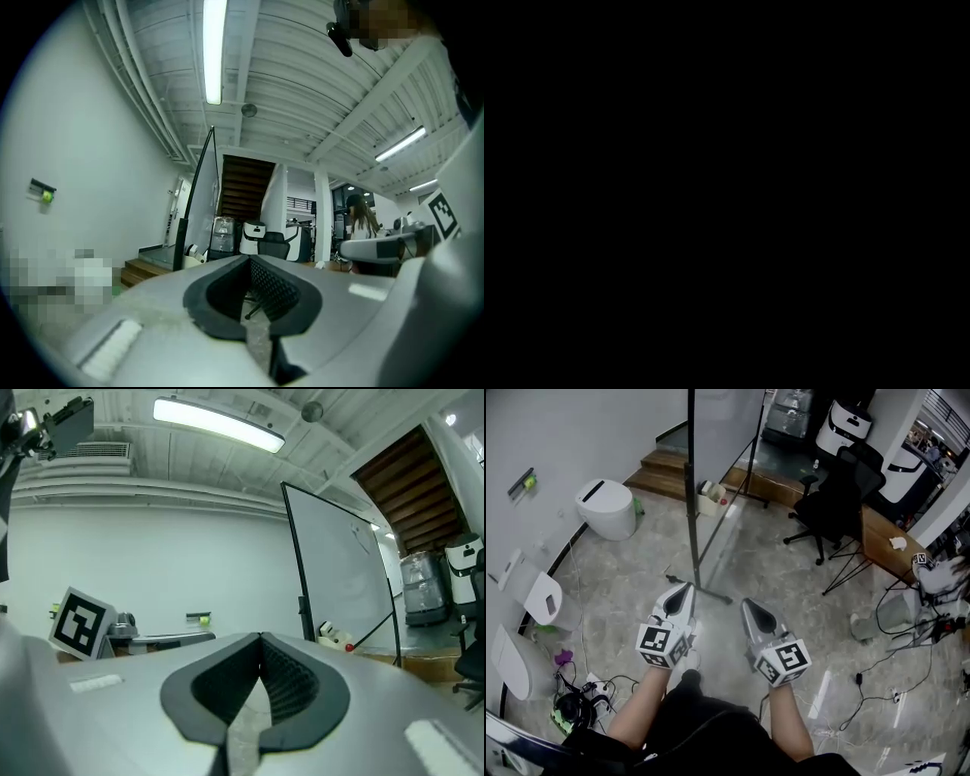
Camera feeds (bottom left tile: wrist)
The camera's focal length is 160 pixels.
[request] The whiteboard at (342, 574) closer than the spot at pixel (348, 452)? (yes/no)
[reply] Yes.
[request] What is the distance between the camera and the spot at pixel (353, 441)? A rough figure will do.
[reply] 114 cm.
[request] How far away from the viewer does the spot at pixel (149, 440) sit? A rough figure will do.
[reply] 119 cm.
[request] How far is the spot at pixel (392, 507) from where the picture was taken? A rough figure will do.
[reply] 163 cm.
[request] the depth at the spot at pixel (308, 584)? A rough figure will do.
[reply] 60 cm.
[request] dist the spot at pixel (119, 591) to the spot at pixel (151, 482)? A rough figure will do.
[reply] 135 cm.
